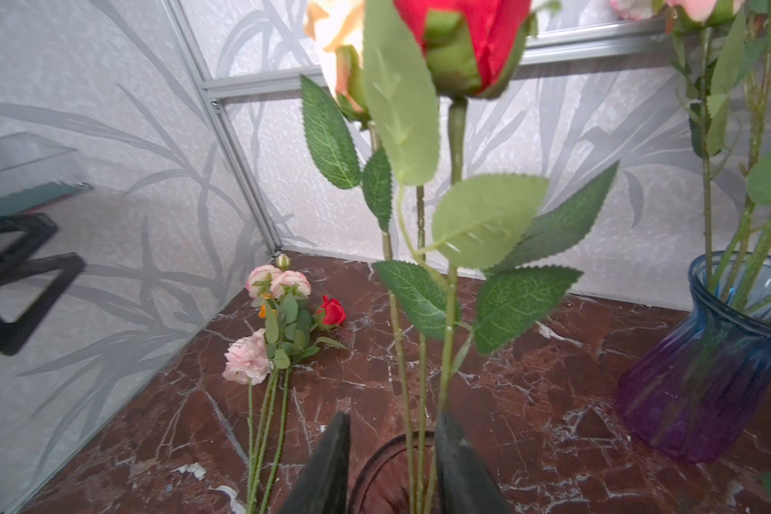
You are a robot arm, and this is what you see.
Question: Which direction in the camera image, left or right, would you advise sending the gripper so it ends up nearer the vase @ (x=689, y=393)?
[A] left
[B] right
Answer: [B]

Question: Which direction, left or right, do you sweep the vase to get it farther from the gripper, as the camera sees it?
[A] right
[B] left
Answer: [A]

